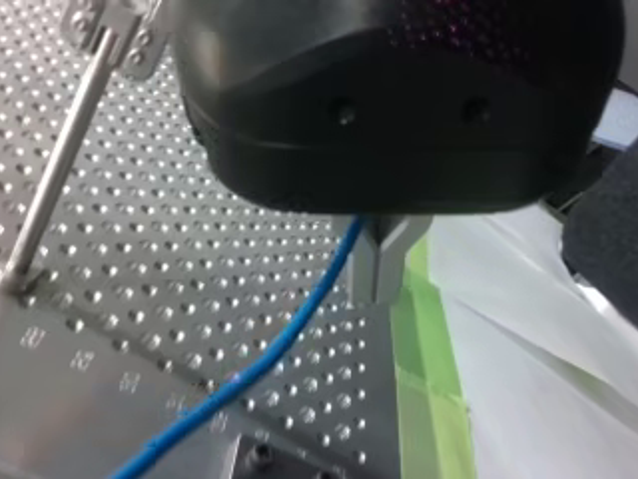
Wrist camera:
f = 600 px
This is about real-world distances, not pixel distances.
* **d(the spot at (x=461, y=360), the spot at (x=625, y=452)):** 159 mm
* **direct distance the spot at (x=459, y=270)–the spot at (x=86, y=32):** 390 mm
* **straight-line distance the spot at (x=150, y=364) to the spot at (x=577, y=432):** 313 mm
* **the spot at (x=577, y=432) range from camera:** 421 mm
